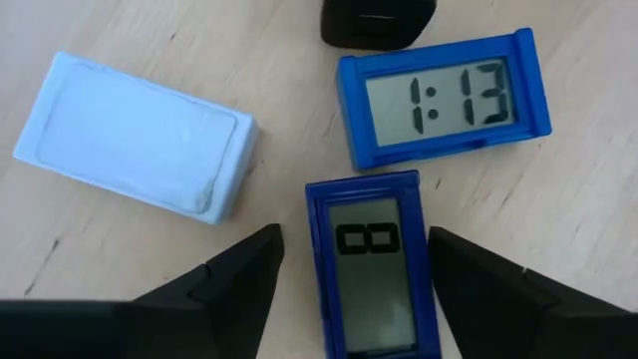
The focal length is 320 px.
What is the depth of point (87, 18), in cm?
9.6
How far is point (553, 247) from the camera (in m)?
0.104
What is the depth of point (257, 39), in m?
0.099
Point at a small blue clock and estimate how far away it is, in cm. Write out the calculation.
Position in the image: (374, 264)
Endpoints: (317, 278), (430, 263)
Span in pixels = √((430 − 317)² + (278 − 263)²) = 114 px
Physical span ≈ 3.3 cm
Distance from the camera = focal length × physical span ÷ span in pixels = 320 × 3.3 ÷ 114 = 9.3 cm
